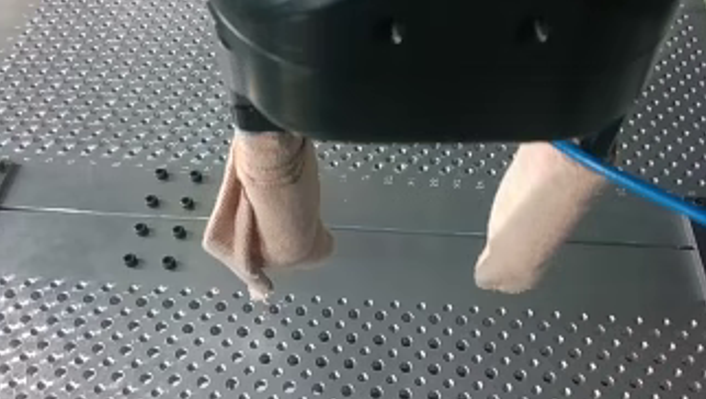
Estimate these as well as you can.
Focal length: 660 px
<question>Which is closest to the camera between the spot at pixel [461, 354] and the spot at pixel [678, 154]? Answer in a sentence.</question>
<answer>The spot at pixel [461, 354] is in front.</answer>
<question>Which object, the spot at pixel [161, 215] or the spot at pixel [599, 334], has more distance to the camera? Tell me briefly.</question>
<answer>The spot at pixel [161, 215].</answer>
<question>Is the spot at pixel [147, 332] less than 1 meter away from where the picture was taken? Reply YES or NO.</question>
<answer>YES</answer>
